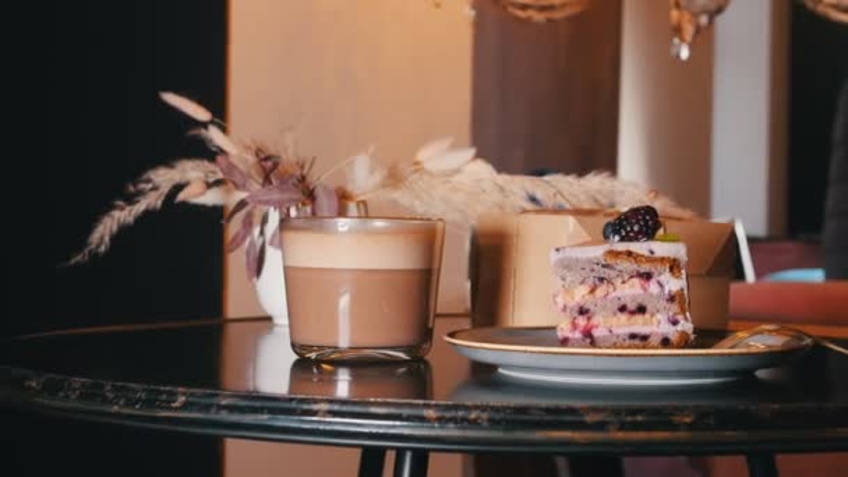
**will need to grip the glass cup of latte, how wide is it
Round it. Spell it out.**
Nine centimetres.

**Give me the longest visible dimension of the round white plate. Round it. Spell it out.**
Nineteen centimetres.

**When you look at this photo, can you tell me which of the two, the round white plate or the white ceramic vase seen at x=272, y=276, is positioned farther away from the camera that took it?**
The white ceramic vase.

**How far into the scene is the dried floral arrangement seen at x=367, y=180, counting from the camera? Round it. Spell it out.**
One hundred thirty-eight centimetres.

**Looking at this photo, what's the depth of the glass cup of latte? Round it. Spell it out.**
One hundred seven centimetres.

